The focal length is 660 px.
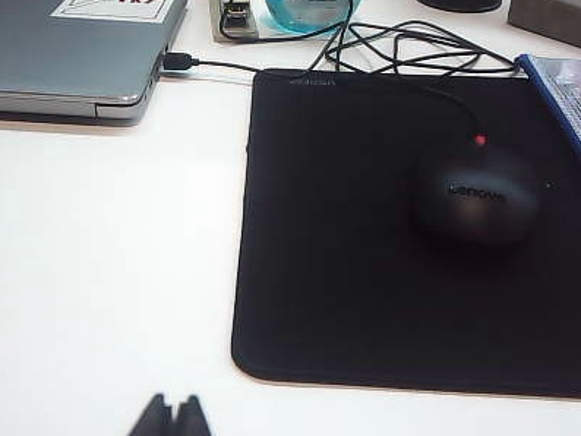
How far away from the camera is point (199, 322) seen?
29.5 cm

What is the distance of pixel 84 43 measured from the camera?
0.473 metres

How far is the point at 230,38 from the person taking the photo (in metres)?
0.543

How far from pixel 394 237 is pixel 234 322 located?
0.327 ft

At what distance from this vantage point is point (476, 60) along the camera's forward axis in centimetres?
53.6

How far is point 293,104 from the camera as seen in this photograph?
456 mm

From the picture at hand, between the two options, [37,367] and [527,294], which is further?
[527,294]

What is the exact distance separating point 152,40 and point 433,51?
0.230 m

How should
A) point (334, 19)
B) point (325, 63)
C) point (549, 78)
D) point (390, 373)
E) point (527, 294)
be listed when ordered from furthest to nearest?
point (334, 19) > point (325, 63) > point (549, 78) > point (527, 294) > point (390, 373)

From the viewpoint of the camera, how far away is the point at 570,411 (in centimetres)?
27.3

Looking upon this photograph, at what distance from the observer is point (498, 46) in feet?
1.864

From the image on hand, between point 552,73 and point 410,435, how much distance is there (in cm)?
31.6

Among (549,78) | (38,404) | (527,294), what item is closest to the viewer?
(38,404)

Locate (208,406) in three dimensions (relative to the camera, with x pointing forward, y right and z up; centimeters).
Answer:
(26.1, -3.2, -7.2)

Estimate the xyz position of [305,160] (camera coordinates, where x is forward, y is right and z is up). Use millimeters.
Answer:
(400, 9, 35)

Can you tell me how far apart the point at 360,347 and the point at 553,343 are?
8.2 cm

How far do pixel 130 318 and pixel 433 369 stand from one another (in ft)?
0.425

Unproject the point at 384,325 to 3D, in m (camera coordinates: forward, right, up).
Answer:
(0.298, 0.040, -0.046)

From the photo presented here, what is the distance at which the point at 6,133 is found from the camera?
40.8 centimetres

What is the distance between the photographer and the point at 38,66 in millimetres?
438

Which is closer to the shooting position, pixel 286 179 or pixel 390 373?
pixel 390 373

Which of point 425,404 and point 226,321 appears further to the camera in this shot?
point 226,321

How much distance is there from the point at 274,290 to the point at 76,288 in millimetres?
91
